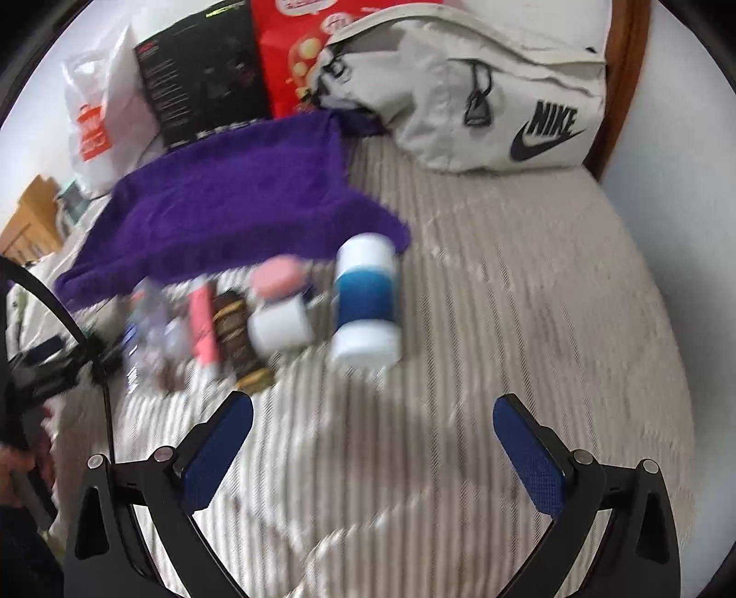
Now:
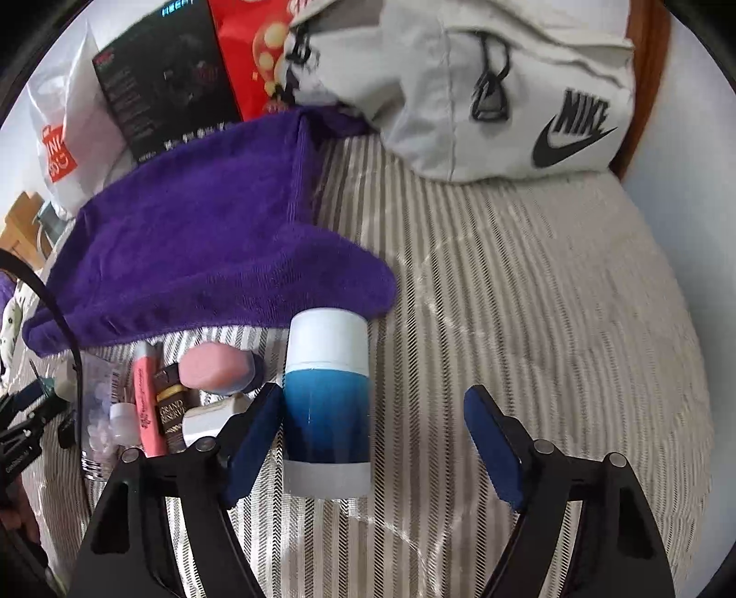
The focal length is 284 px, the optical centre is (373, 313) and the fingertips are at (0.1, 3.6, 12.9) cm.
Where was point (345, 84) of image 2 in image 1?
[370, 94]
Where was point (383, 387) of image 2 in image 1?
[404, 296]
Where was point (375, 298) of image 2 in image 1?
[396, 240]
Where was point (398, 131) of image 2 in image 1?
[409, 132]
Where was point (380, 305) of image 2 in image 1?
[400, 245]
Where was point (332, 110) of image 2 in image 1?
[356, 114]
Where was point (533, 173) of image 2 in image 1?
[512, 166]
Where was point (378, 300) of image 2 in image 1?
[398, 242]
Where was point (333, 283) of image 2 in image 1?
[371, 227]
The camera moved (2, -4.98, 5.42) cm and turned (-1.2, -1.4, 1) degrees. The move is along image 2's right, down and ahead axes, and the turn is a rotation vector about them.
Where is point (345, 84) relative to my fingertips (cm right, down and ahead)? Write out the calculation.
Same point in image 1: (370, 94)
Lens distortion: too large to triangulate
Estimated depth ≈ 15.3 cm
Right of the camera ≈ -2.0 cm
Down from the camera ≈ -16.3 cm
Offset = (right, down, depth) - fingertips = (-2.0, -16.3, 15.3) - (0.1, 3.6, 12.9) = (-2.1, -19.9, 2.4) cm
Would closing now pinch that exact spot? no
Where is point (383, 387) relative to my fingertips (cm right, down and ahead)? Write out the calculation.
Same point in image 1: (404, 296)
Lens distortion: small
Corrected for the turn = (404, 296) rotated by (1.2, 1.4, -1) degrees = (411, 289)
Disparity in y = 289 - 387 = -98 px
Pixels from centre = 289 - 313 = -24 px
Depth = (focal length × move down - pixels from centre × move ahead) / disparity = (284 × (-4.98) - (-24) × 5.42) / (-98) = (-1414.32 - (-130.08)) / (-98) = -1284.24 / (-98) = 13.1 cm
Right of the camera = (x - centre x) × depth / focal length = (383 - 373) × 13.1 / 284 = 0.5 cm
Down from the camera = (y - centre y) × depth / focal length = (387 - 313) × 13.1 / 284 = 3.4 cm
Offset = (right, down, depth) - fingertips = (0.5, 3.4, 13.1) - (0.1, 3.6, 12.9) = (0.4, -0.2, 0.2) cm
Would closing now pinch that exact spot? yes
